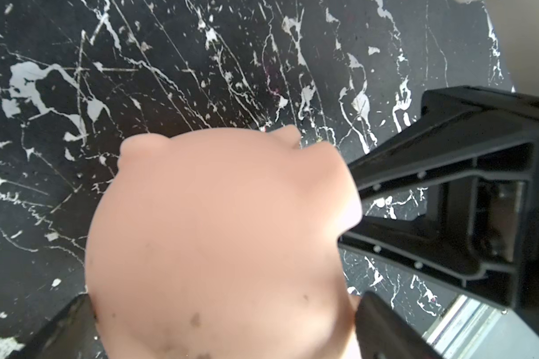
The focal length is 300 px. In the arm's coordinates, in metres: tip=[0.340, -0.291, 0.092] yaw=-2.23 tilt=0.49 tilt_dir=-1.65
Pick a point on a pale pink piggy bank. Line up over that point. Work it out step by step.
Pale pink piggy bank: at (218, 240)
Going straight down, the gripper lands at: (228, 310)
Offset right in the image ≈ -0.005 m
Offset up in the image ≈ 0.026 m
Image right, in the arm's axes = (cos(yaw), sin(yaw)) = (cos(-2.23), sin(-2.23)) = (-0.612, -0.790)
Image up, in the arm's axes = (-sin(yaw), cos(yaw)) = (0.790, -0.612)
Move = offset right × image right + offset up × image up = -0.005 × (-0.612, -0.790) + 0.026 × (0.790, -0.612) = (0.024, -0.012) m
Target = tip + move = (0.340, -0.291) + (0.024, -0.012) = (0.364, -0.303) m
Distance to move = √(0.024² + (-0.012)²) = 0.027 m
Lined up before the move (within 0.02 m)? 0.027 ≥ 0.02, so no
